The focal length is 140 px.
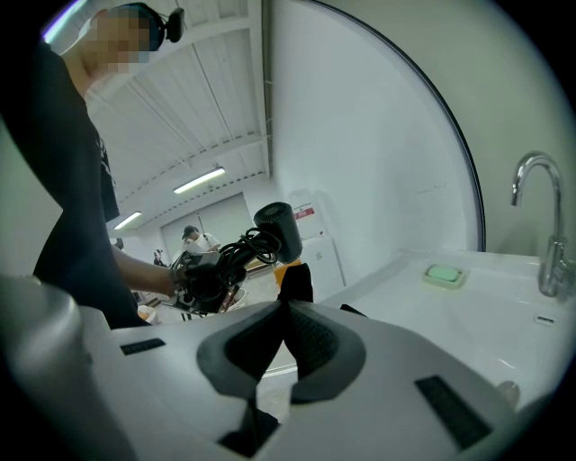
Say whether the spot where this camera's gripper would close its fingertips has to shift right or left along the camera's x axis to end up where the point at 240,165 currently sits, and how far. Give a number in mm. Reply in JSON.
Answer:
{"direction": "left", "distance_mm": 1200}

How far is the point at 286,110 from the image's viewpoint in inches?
45.21

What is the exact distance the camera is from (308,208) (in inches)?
46.94

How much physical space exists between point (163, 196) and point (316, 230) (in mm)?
4138

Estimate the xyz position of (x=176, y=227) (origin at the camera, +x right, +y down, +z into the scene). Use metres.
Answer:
(-3.893, -0.163, 4.034)

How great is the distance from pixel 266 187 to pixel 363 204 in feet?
12.690

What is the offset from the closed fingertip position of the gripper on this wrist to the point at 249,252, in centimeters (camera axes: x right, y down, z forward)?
(-6.2, -1.5, 13.7)

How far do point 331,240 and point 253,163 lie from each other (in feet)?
10.453

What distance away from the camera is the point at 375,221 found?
1.978 ft

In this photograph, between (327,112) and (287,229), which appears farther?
(327,112)

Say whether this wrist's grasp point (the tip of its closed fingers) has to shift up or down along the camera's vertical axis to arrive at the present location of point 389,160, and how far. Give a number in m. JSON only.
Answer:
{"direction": "up", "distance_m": 0.321}

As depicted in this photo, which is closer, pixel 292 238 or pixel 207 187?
pixel 292 238

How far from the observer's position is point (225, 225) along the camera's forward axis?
13.651 feet

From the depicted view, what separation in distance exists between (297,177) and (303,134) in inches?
25.79

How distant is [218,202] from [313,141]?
406.5cm

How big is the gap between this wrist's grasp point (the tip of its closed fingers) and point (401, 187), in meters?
0.557

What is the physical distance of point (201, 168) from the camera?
2.640m

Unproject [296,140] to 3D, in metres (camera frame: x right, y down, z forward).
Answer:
(0.096, -0.935, 1.242)

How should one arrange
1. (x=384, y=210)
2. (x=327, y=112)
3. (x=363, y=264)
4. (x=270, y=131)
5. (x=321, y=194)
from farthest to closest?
(x=270, y=131)
(x=321, y=194)
(x=363, y=264)
(x=327, y=112)
(x=384, y=210)

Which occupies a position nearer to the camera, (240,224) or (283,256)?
(283,256)

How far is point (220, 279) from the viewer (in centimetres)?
21.4

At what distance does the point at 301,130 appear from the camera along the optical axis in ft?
3.438

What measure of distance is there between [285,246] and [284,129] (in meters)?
1.729

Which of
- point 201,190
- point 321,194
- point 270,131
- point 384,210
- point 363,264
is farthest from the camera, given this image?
point 201,190

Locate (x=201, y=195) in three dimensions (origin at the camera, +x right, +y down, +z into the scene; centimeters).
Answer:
(-286.5, -120.5, 401.8)

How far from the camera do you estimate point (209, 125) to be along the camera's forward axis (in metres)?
1.621

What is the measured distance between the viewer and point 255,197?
163.38 inches
